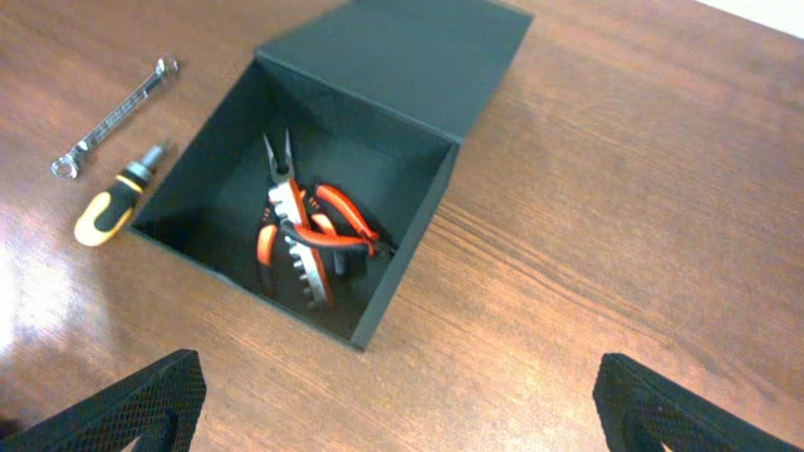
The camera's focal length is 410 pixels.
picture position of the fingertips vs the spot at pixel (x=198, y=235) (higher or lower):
Lower.
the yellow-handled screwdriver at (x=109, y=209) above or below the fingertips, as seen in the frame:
Above.
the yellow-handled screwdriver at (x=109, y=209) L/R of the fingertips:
Left.
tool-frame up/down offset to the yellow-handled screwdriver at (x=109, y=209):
6.9 centimetres down.
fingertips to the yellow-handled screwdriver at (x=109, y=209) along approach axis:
26.6 centimetres.
